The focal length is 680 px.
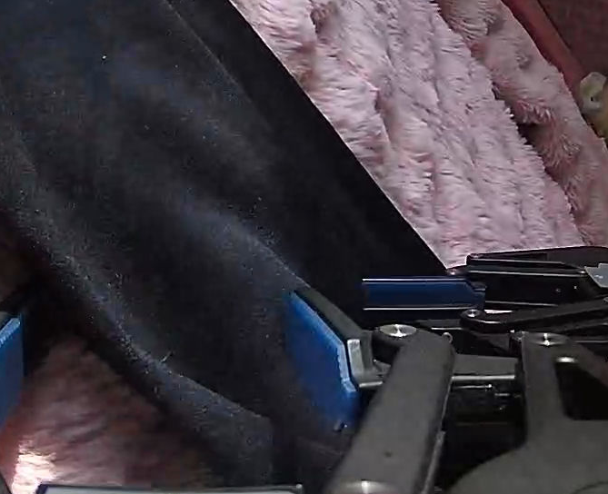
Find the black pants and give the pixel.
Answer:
(3, 7)

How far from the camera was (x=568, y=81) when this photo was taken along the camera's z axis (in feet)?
5.75

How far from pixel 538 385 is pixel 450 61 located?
0.58 m

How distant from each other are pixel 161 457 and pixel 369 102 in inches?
10.09

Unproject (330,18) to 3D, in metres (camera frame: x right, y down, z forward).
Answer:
(0.018, -0.132, 0.383)

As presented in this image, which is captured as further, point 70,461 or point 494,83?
point 494,83

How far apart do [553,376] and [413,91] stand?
405 mm

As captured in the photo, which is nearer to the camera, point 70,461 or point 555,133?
point 70,461

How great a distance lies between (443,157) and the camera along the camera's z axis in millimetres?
468

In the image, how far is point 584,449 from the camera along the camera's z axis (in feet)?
0.24

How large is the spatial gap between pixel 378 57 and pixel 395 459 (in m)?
0.37

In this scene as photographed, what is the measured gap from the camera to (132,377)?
148 millimetres

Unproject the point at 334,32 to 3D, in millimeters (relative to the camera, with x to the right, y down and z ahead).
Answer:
(20, -123, 381)

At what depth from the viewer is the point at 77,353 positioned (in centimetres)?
15.4

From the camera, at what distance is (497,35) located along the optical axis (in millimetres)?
782

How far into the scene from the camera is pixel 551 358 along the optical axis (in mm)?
97

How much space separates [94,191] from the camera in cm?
14.9
